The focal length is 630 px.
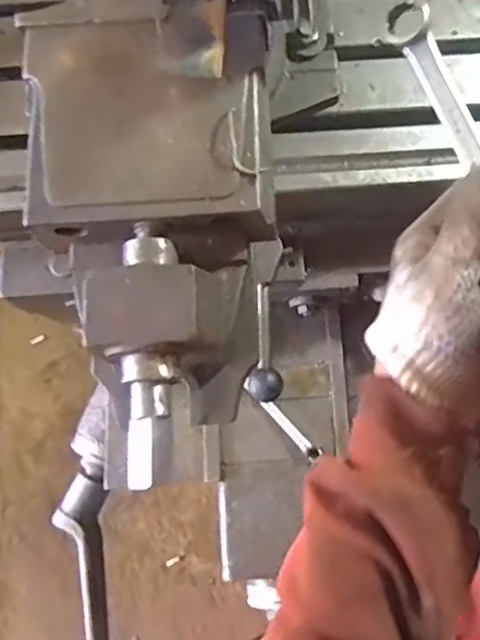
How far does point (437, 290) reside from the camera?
315 mm

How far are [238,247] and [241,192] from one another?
0.161ft

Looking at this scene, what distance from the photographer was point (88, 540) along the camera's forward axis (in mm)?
748

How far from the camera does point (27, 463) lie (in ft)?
4.589

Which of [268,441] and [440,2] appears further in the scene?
[268,441]

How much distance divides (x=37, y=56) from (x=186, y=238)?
5.56 inches

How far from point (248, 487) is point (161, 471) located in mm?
301

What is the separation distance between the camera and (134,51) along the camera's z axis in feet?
1.259

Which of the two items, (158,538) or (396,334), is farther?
(158,538)

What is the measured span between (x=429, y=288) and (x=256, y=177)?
0.117m

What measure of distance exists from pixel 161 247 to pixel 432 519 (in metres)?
0.206

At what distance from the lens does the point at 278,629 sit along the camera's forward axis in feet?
1.083

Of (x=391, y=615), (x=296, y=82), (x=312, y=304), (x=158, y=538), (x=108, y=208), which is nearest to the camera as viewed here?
(x=391, y=615)

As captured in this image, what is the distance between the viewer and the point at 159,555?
1318 mm

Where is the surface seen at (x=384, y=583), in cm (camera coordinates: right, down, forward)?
(7.3, 12.9, 32.0)

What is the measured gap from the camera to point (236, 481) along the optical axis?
24.97 inches

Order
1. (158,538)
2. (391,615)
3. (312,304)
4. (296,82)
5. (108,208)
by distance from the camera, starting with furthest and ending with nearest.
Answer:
(158,538)
(312,304)
(296,82)
(108,208)
(391,615)

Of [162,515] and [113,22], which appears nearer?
[113,22]

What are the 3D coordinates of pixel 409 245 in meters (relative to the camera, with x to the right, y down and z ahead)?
(0.098, -0.043, 0.349)

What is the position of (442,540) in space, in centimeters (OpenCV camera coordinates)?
(10.3, 11.0, 32.2)

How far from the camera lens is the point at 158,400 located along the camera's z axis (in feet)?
1.153

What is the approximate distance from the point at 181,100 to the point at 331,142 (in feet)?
0.585

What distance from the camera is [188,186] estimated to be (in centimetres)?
35.4
